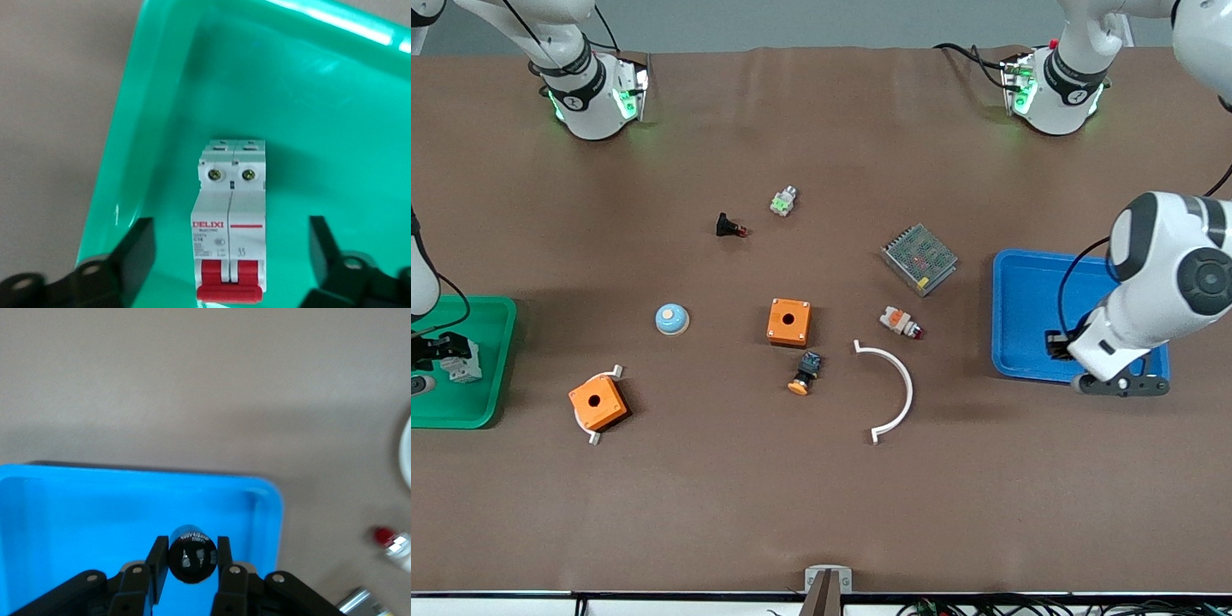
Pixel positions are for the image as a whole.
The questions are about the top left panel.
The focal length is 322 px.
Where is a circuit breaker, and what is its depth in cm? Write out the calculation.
Pixel: (231, 229)
Endpoints: (190, 223), (264, 223)
Span in the image = 264 - 190 = 74 px
Actual span ~ 3.4 cm
Distance = focal length * actual span / span in the image = 322 * 3.4 / 74 = 14.8 cm
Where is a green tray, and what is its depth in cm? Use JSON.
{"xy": [176, 35], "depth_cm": 17.9}
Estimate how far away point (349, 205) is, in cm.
21.6
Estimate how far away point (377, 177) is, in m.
0.210
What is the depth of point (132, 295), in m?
0.125
